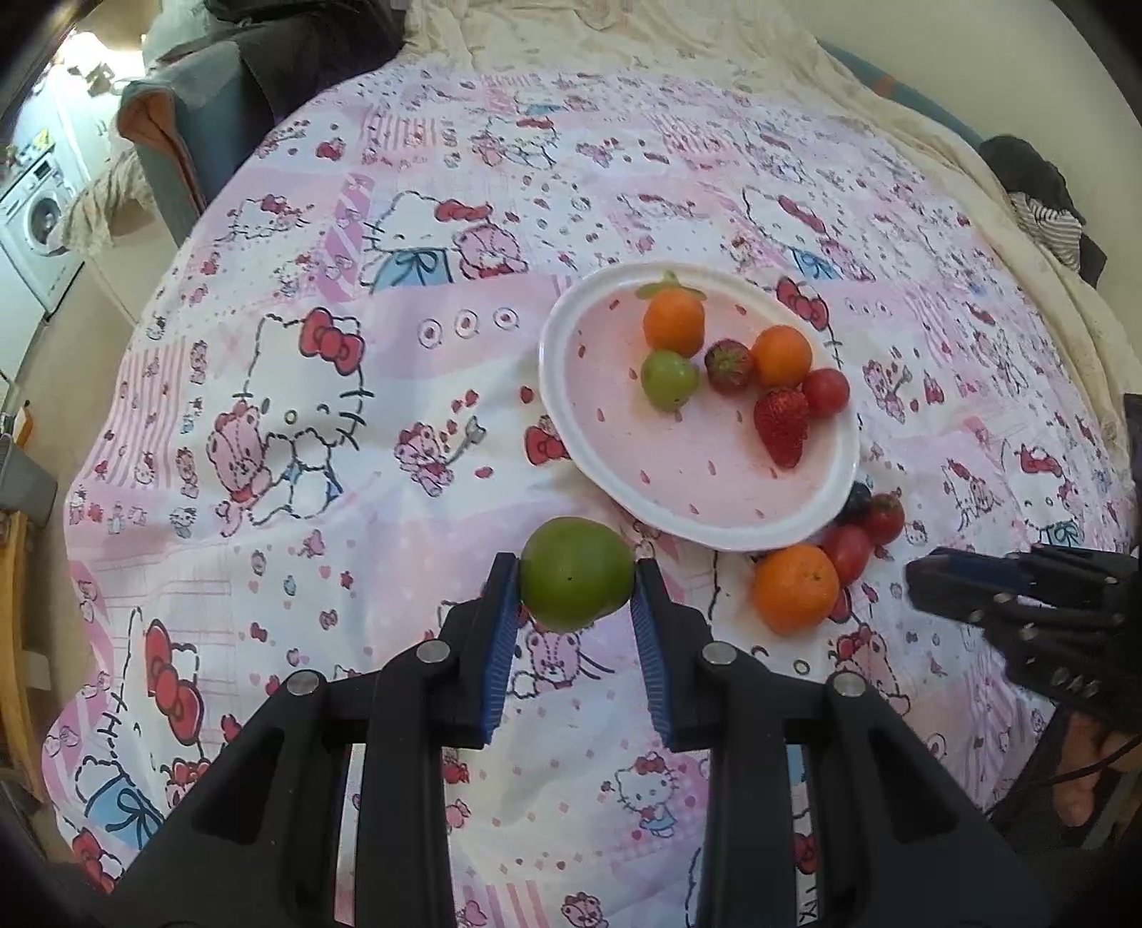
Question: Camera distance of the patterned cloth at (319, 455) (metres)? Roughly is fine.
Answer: It's 0.20 m away.

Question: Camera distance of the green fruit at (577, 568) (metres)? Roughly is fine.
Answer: It's 0.10 m away.

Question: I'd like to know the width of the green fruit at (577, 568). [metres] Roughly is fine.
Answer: I'd put it at 0.03 m.

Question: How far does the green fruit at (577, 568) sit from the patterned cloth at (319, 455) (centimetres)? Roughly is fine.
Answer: About 17 cm, straight-line.

